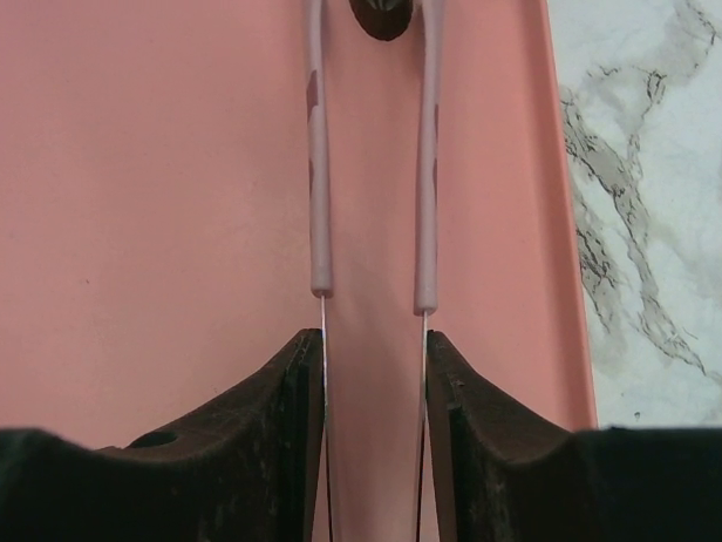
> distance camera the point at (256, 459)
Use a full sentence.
The point at (256, 459) sits 0.072 m from the camera.
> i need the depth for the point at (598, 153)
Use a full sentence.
In this image, the depth of the point at (598, 153) is roughly 0.193 m.
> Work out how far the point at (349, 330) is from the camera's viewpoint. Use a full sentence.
The camera sees the point at (349, 330) at a depth of 0.176 m.
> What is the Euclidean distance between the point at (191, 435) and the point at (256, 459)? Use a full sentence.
The Euclidean distance from the point at (191, 435) to the point at (256, 459) measures 0.010 m.
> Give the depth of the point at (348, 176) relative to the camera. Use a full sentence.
From the look of it, the point at (348, 176) is 0.184 m from the camera.
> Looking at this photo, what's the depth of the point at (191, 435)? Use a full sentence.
The point at (191, 435) has a depth from the camera of 0.074 m.
